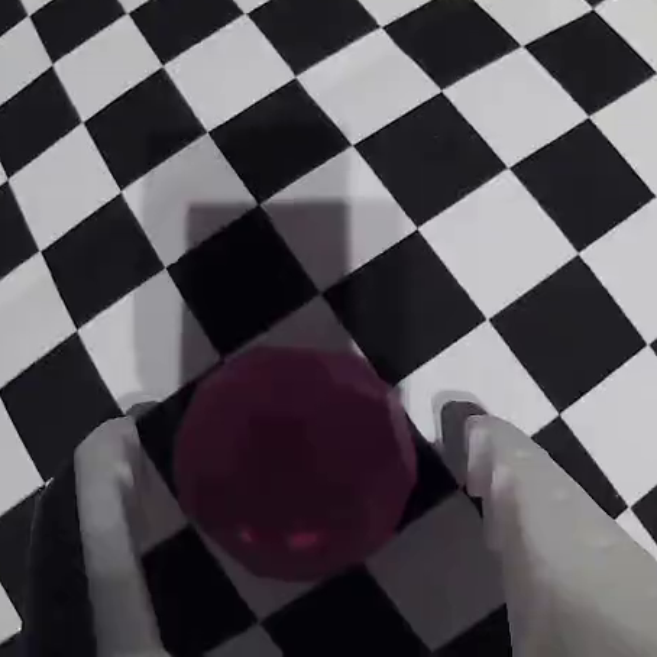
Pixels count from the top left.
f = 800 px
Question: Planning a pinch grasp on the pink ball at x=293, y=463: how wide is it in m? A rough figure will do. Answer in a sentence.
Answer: Edge to edge, the pink ball at x=293, y=463 spans 0.03 m.

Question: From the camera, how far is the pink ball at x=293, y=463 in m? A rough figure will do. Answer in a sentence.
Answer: The z-distance from the camera to the pink ball at x=293, y=463 is 0.10 m.

